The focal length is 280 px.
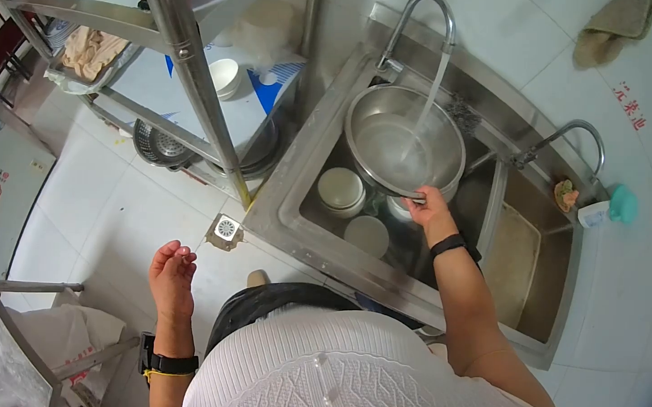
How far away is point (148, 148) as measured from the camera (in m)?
1.004

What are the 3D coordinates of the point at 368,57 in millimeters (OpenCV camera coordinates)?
(120, -380, 652)

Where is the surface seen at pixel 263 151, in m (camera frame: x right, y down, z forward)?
(-0.240, -0.203, 1.046)

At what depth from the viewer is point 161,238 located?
46.32 inches

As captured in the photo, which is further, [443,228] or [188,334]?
[443,228]

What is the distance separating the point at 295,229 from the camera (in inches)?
20.37

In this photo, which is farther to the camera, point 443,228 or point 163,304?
point 443,228

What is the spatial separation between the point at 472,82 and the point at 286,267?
1.075 m

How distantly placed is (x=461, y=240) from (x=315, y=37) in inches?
27.67

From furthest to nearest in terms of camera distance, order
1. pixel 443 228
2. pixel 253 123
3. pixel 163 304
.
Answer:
pixel 253 123 → pixel 443 228 → pixel 163 304

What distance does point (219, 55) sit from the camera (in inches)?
30.11

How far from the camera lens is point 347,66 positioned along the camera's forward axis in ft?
2.060

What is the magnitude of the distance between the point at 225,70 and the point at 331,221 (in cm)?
49.9

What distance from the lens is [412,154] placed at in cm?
69.1

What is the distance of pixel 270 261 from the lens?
1.272 metres

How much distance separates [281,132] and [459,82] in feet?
2.372

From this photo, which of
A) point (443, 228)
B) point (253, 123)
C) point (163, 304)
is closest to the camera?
point (163, 304)

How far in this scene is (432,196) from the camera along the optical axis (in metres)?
0.514

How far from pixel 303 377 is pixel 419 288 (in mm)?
514

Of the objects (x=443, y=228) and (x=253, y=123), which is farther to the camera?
(x=253, y=123)

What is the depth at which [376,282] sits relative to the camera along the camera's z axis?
1.683 feet

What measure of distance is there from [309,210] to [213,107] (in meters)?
0.443

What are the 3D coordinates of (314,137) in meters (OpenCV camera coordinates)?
(-0.023, -0.135, 0.562)
